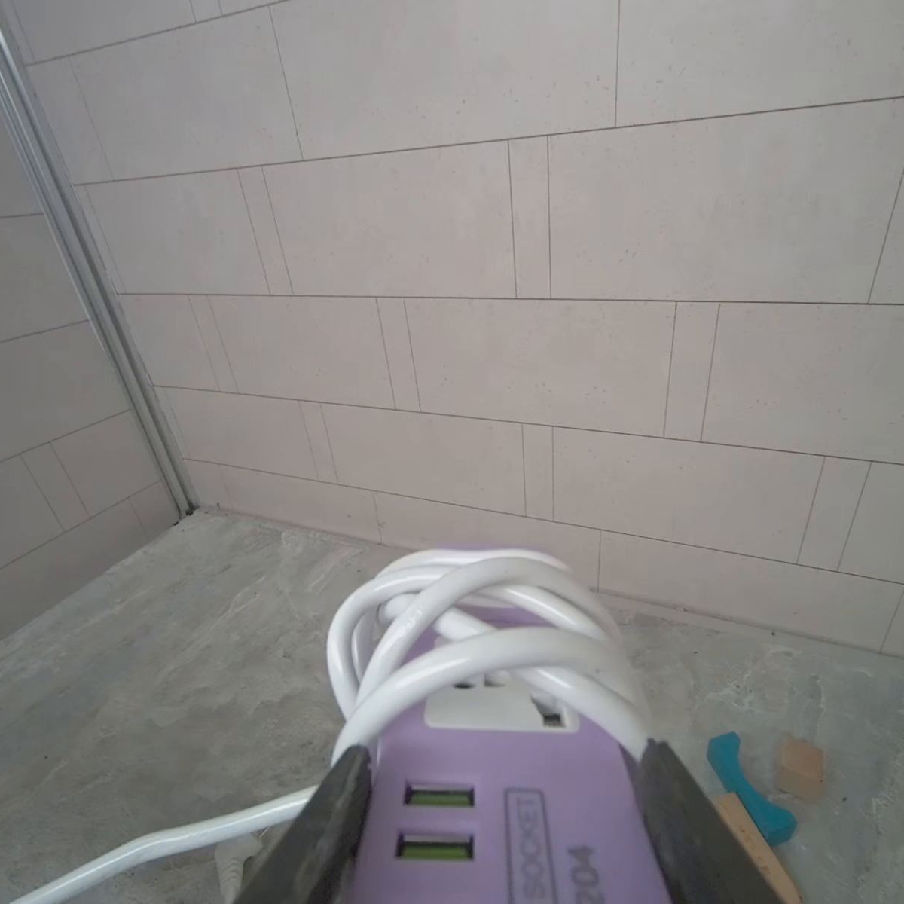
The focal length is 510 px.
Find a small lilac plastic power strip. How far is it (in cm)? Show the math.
Pixel: (554, 830)
Edge pixels: (369, 803), (635, 803)
Span in the image = 635 - 369 = 266 px
Physical span ≈ 4.0 cm
Depth = focal length · physical span / span in the image = 510 · 4.0 / 266 = 7.7 cm
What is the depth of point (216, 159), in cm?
58.2
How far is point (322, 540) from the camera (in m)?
0.785
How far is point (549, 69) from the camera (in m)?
0.425
